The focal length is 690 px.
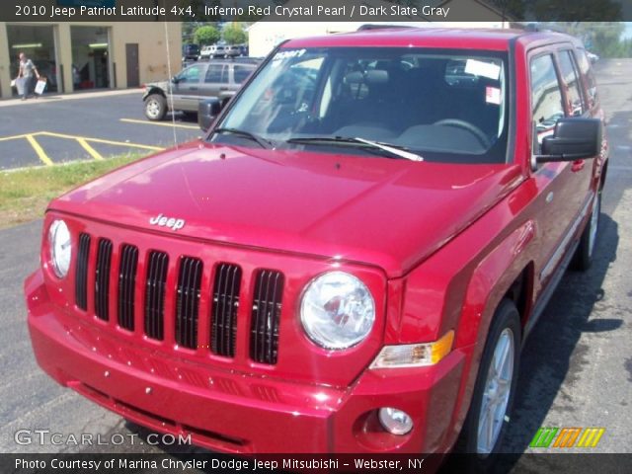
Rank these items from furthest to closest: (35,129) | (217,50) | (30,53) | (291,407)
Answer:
(217,50) → (30,53) → (35,129) → (291,407)

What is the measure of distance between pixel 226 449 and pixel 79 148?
40.3 ft

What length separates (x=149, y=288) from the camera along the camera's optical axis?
2.68 m

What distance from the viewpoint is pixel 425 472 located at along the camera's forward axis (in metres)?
2.46

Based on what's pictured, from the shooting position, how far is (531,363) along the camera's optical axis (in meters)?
4.25

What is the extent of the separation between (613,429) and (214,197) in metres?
2.36

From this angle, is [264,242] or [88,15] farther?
[88,15]

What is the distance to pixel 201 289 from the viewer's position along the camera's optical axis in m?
2.54

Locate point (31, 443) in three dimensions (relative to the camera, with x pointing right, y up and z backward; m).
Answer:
(-1.40, -1.01, -3.36)

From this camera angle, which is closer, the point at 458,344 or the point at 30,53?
the point at 458,344

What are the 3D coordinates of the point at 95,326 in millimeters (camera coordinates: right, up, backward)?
(-931, -377, -2895)

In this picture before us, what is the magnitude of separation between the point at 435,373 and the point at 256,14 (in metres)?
59.7

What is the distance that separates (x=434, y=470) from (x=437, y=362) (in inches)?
16.8

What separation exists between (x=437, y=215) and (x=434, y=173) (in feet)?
1.93

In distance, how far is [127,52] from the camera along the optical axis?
3197 cm

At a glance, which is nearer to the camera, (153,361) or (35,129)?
(153,361)

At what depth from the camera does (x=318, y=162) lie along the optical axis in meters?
3.41

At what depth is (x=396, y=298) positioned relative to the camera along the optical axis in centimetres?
235

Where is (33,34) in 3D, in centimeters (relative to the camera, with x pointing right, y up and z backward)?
(-1150, 825, -2788)

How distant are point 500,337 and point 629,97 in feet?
85.5

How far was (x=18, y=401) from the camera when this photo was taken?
3725 mm

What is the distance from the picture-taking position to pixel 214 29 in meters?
63.4

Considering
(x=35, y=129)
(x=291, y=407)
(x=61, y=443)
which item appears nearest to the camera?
(x=291, y=407)
